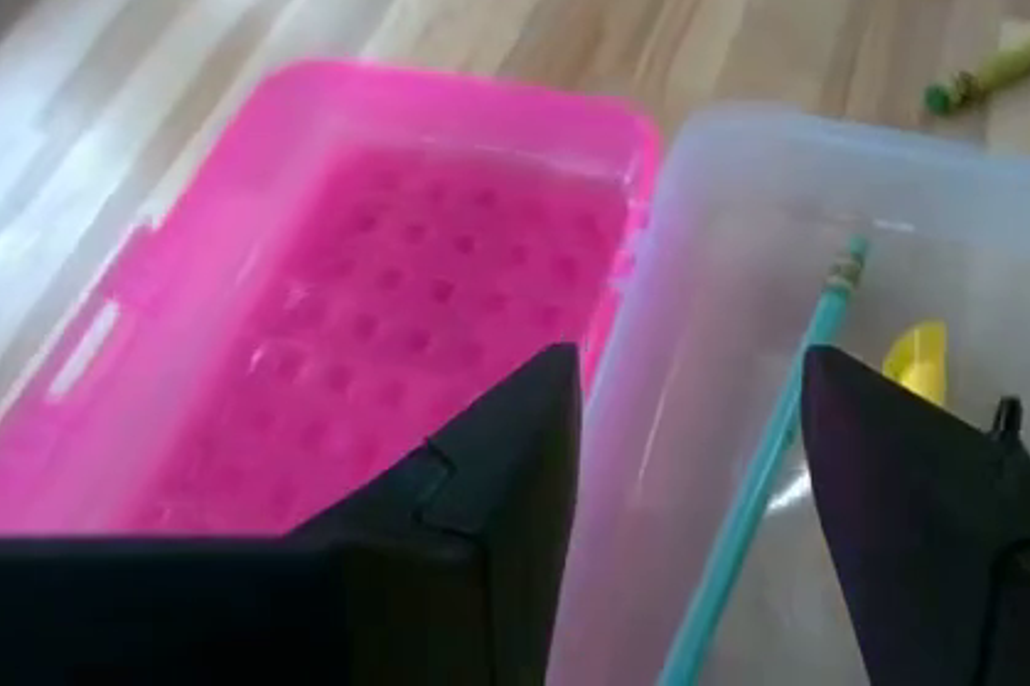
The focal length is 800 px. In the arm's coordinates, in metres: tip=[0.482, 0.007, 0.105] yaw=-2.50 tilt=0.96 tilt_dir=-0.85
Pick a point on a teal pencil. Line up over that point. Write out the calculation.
Teal pencil: pixel (760, 478)
Going straight down, the gripper lands at: (721, 567)
Error right in the picture ~ 0.011 m
Error up in the picture ~ 0.022 m
Picture right, in the arm's axes = (cos(yaw), sin(yaw)) = (cos(-2.50), sin(-2.50)) = (-0.801, -0.598)
Picture up, in the arm's axes = (-sin(yaw), cos(yaw)) = (0.598, -0.801)
Move = error right * picture right + error up * picture up = 0.011 * (-0.801, -0.598) + 0.022 * (0.598, -0.801) = (0.004, -0.024) m
New position = tip + move = (0.482, 0.007) + (0.004, -0.024) = (0.486, -0.017) m
Length of the move = sqrt(0.004**2 + (-0.024)**2) = 0.024 m
Lined up to begin with (within 0.02 m)? 0.024 >= 0.02, so no
